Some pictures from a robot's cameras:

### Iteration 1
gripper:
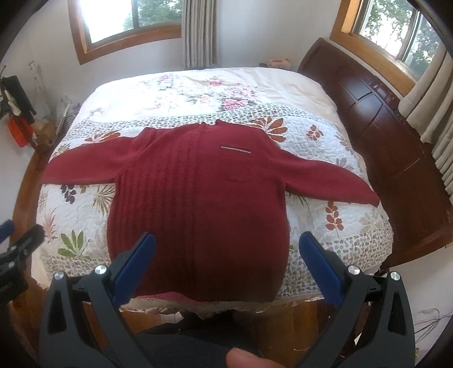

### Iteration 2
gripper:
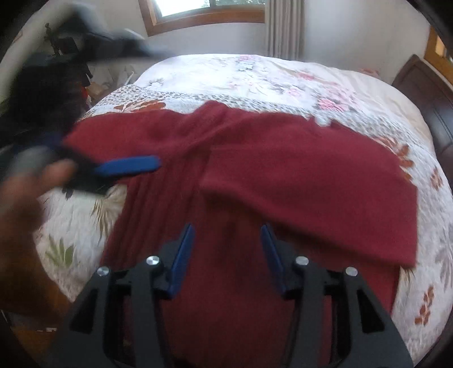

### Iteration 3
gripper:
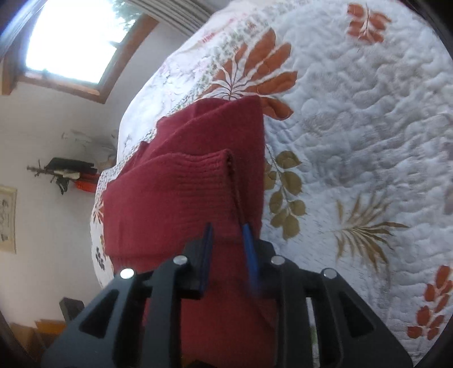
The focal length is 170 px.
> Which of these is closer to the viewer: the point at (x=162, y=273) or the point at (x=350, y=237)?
point at (x=162, y=273)
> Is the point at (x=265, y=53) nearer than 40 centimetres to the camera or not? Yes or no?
yes
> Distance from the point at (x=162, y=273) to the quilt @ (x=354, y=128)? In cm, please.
19.9
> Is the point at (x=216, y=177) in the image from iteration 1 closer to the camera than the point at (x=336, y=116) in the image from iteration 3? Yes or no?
no
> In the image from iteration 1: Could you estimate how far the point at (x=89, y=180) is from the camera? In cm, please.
41.7
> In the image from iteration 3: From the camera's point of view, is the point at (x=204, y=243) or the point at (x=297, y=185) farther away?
point at (x=297, y=185)
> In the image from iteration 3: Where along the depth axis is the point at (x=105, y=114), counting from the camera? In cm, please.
187.2
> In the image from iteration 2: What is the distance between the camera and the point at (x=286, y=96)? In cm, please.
67.1
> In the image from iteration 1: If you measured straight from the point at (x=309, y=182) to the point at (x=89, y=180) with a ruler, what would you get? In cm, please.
69.5
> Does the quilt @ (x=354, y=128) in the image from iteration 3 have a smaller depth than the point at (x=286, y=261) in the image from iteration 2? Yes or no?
no
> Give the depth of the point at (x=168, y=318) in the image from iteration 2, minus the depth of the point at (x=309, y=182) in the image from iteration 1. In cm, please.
-36.7
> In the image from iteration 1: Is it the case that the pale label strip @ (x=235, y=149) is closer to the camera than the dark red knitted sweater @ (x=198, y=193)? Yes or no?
no
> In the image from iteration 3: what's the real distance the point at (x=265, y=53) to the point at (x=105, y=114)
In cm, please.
261.3
